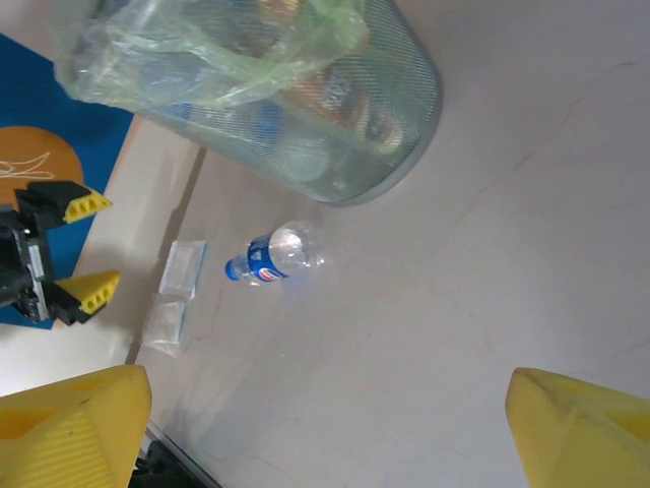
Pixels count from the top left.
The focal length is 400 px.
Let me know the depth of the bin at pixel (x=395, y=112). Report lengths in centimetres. 37.7
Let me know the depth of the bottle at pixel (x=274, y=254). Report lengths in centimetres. 44.1
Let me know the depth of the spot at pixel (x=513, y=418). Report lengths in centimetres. 9.2
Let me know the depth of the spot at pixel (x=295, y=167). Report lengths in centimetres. 38.8
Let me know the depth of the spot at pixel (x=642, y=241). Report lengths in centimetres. 27.1
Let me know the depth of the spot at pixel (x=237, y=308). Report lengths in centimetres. 54.6
